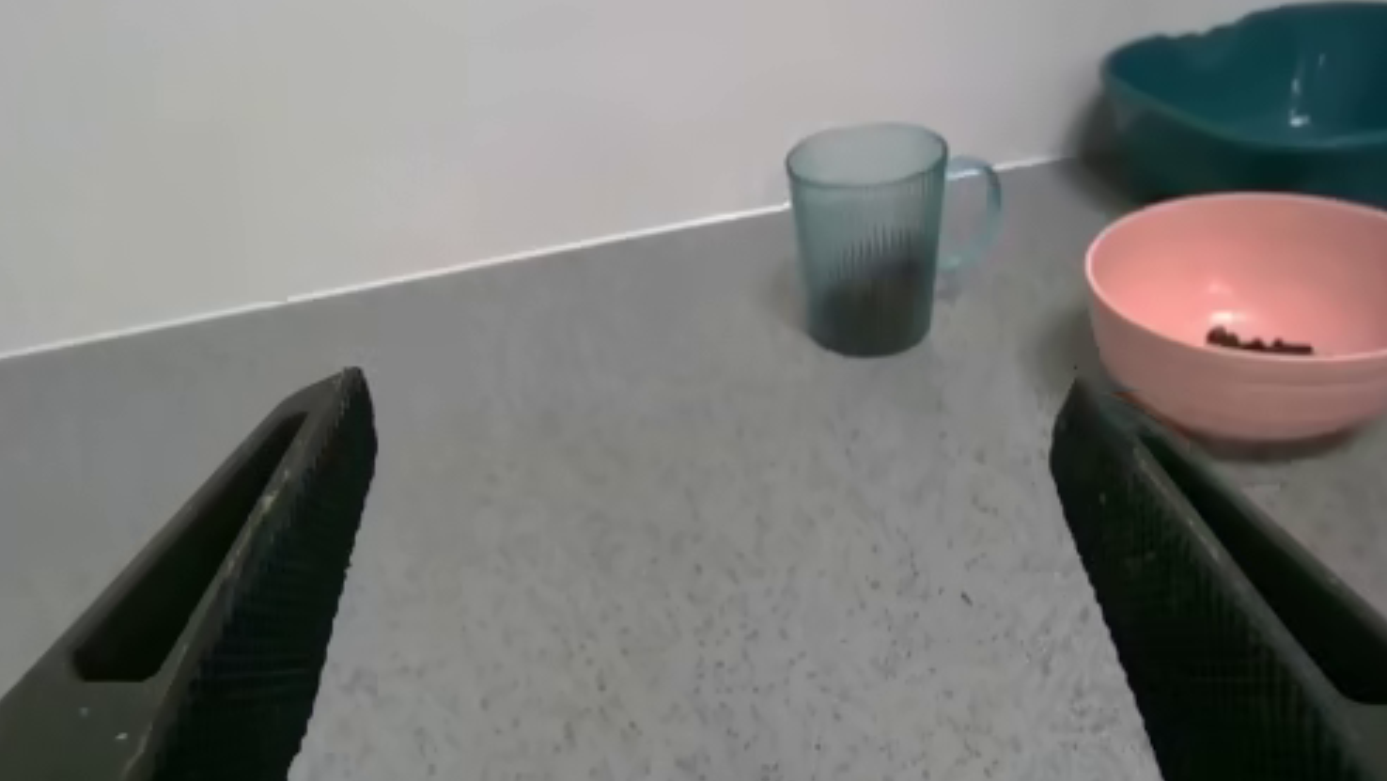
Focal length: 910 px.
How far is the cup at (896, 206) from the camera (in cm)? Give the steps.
Real size ~ 12.4 cm
Edges: (886, 124), (914, 342)
Size in pixels = sqrt((914 - 886)**2 + (342 - 124)**2) = 220 px
Depth = focal length * real size / size in pixels = 910 * 12.4 / 220 = 51.3 cm
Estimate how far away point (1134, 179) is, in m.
0.616
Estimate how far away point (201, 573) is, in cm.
8.6
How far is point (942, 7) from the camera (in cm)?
61.6
